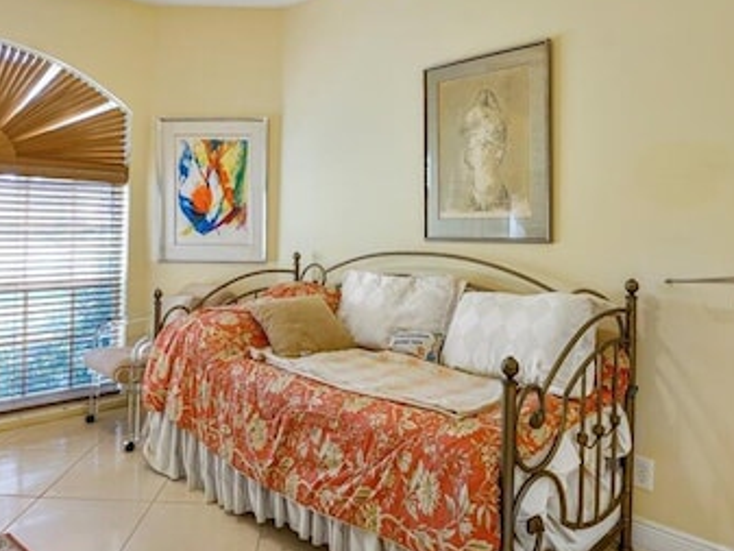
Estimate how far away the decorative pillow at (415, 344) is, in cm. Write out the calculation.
Opposite edges: (388, 339), (442, 348)
Real span: about 25.9 cm
Apparent span = sqrt((442 - 388)^2 + (348 - 339)^2) = 55 px
Focal length: about 570 px
Distance = focal length * real span / apparent span = 570 * 25.9 / 55 = 268.4 cm
